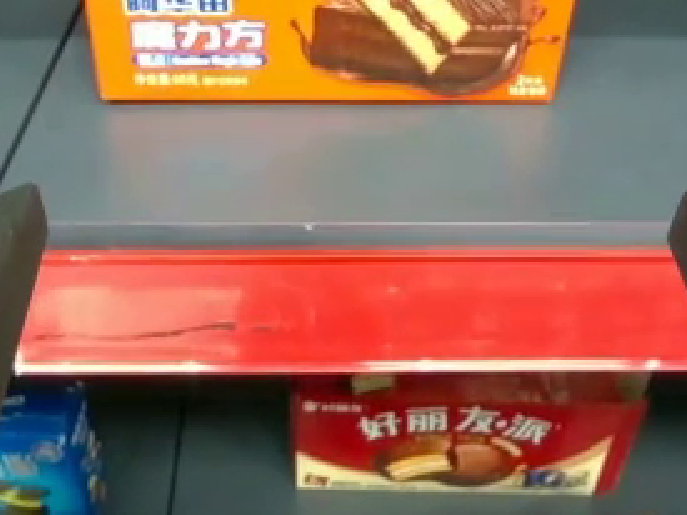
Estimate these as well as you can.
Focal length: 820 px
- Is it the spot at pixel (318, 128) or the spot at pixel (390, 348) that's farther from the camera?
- the spot at pixel (318, 128)
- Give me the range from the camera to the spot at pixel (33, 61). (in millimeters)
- approximately 346 mm
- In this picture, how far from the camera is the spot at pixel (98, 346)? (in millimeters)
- approximately 262 mm
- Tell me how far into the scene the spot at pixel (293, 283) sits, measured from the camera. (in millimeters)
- approximately 259 mm
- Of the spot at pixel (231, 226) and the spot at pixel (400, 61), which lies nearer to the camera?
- the spot at pixel (231, 226)
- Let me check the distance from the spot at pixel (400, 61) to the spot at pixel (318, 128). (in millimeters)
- approximately 43 mm
